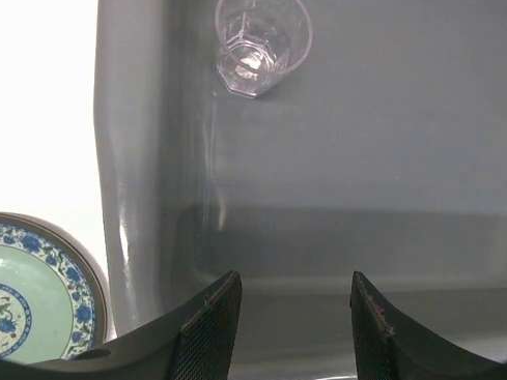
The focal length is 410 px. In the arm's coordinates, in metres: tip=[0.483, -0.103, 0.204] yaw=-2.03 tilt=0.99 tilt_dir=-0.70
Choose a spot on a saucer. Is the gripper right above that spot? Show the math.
Saucer: at (20, 293)
Where the gripper would land: (224, 267)
Gap right in the image: about -0.138 m
Gap up in the image: about -0.018 m
Image right, in the arm's axes = (cos(yaw), sin(yaw)) = (cos(-2.03), sin(-2.03)) = (-0.443, -0.896)
Image up, in the arm's axes = (-sin(yaw), cos(yaw)) = (0.896, -0.443)
Move = gap right * image right + gap up * image up = -0.138 * (-0.443, -0.896) + (-0.018) * (0.896, -0.443) = (0.045, 0.132) m
Goal = tip + move = (0.483, -0.103) + (0.045, 0.132) = (0.528, 0.029) m
Distance to move = sqrt(0.045^2 + 0.132^2) = 0.139 m
Lined up (within 0.02 m)? 0.139 >= 0.02, so no
